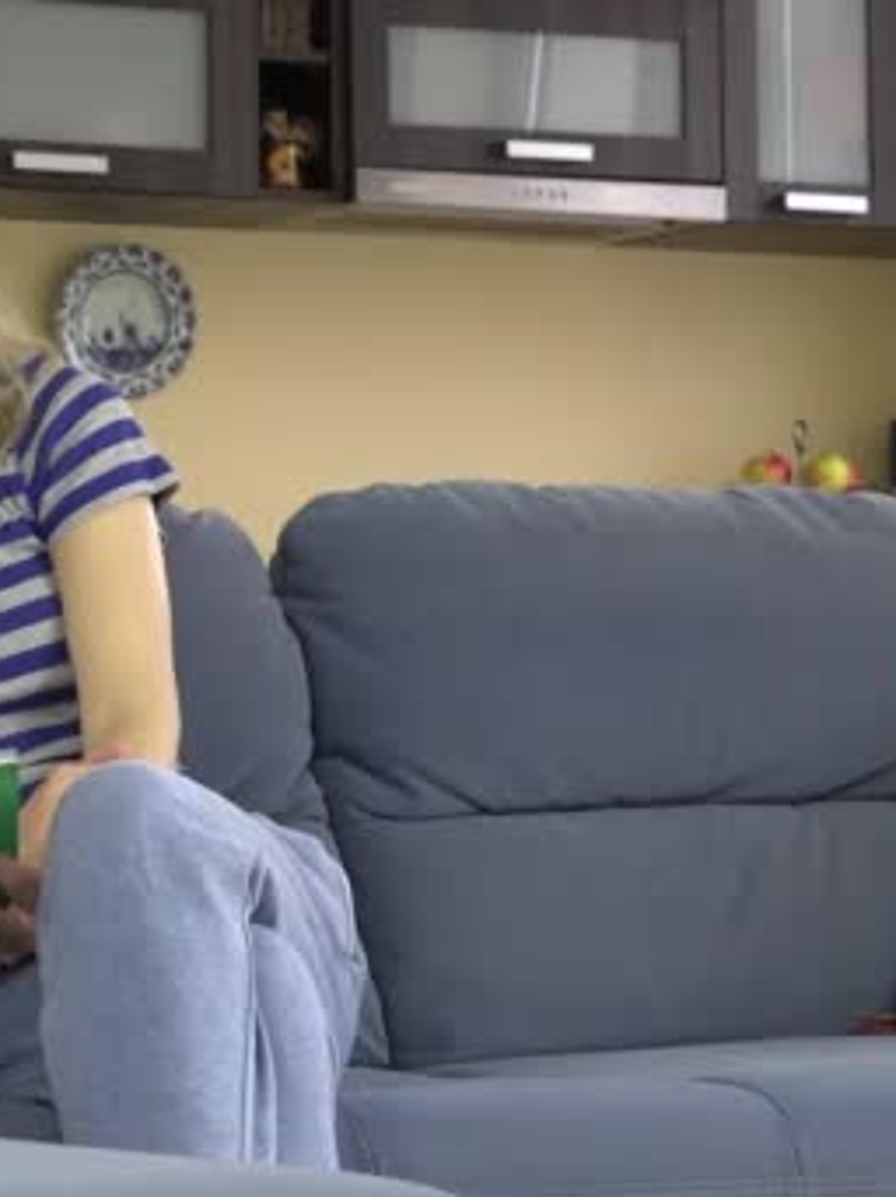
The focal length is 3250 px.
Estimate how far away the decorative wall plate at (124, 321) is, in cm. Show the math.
Edges: (127, 242), (128, 398)
Physical size ≈ 25.7 cm
Size in the image = √((128 - 127)² + (398 - 242)²) = 156 px
Distance = focal length · physical size / size in the image = 3250 · 25.7 / 156 = 535.4 cm
